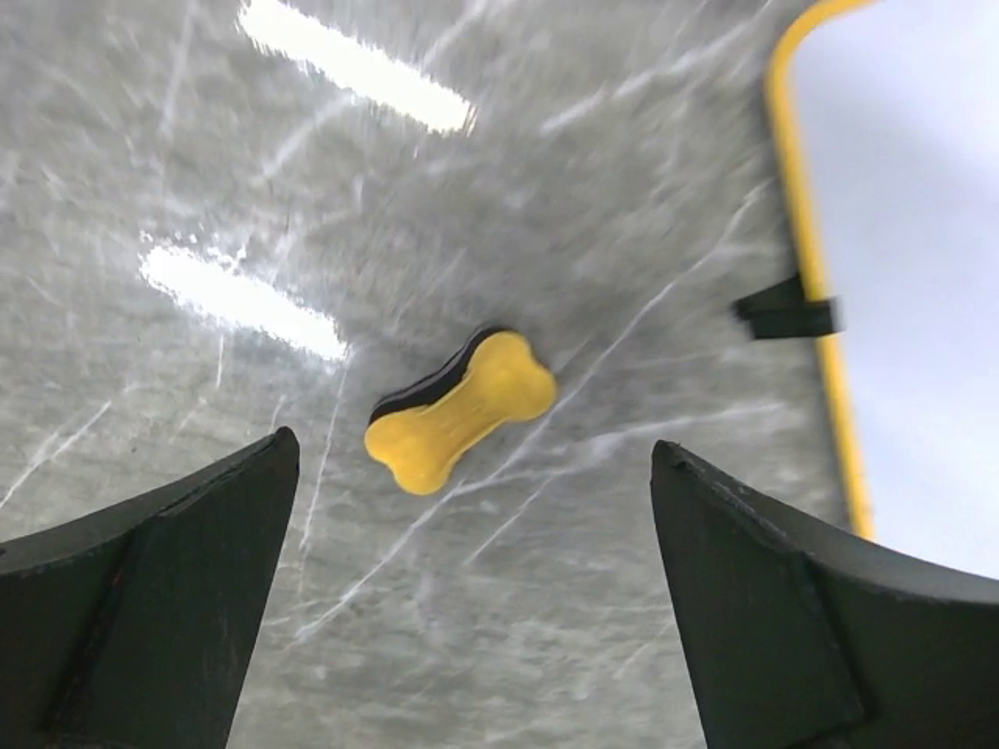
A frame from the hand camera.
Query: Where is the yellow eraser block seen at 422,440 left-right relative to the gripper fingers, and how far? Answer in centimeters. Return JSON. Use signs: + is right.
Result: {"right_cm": -2}
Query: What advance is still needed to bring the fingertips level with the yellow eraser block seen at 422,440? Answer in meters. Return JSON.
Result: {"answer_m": 0.05}
